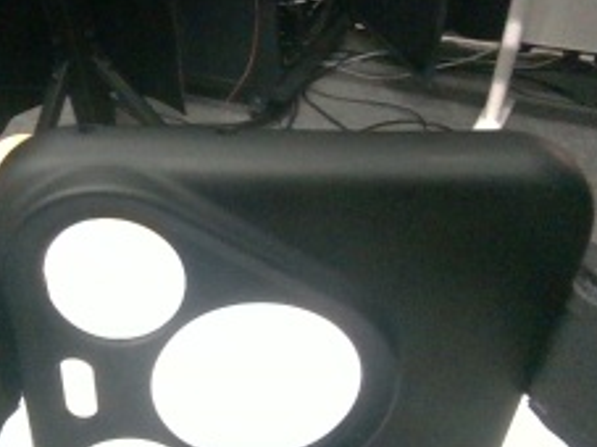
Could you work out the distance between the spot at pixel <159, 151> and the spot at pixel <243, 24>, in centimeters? Just about 146.2 centimeters.
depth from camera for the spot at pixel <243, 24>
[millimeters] 1440 millimeters or so.
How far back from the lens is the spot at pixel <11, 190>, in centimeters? 6.7 centimeters from the camera.
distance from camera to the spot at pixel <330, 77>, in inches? Depth: 76.1 inches.
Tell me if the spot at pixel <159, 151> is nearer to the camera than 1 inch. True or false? false
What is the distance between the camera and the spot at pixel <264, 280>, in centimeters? Depth: 7.4 centimeters.
